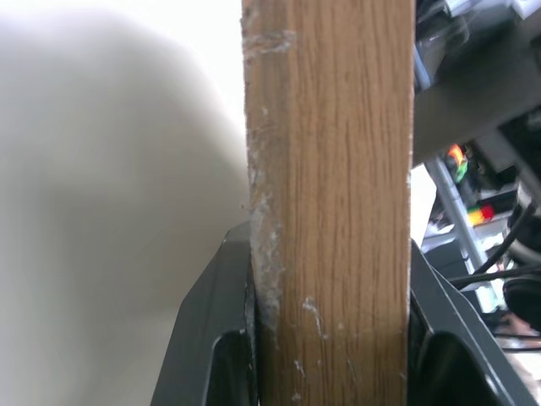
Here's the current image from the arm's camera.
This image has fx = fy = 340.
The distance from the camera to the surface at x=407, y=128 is 5.9 cm.
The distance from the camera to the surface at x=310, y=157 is 5.9 cm.
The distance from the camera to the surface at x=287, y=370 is 6.2 cm.
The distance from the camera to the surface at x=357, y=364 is 6.1 cm.
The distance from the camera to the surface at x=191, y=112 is 15.2 cm.
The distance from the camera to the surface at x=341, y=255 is 6.0 cm.
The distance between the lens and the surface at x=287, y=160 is 5.9 cm.
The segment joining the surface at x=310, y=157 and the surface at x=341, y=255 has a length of 1.8 cm.
